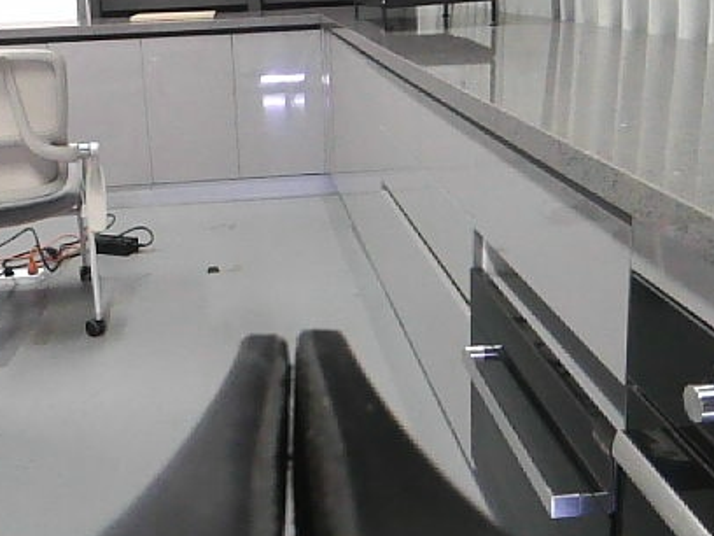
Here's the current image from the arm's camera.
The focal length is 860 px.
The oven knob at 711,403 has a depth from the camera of 76 cm.
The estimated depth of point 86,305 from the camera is 276 cm.
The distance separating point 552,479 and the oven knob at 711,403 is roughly 42 cm.
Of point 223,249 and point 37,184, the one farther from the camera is point 223,249.
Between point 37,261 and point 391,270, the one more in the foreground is point 391,270.
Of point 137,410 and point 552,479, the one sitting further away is point 137,410.
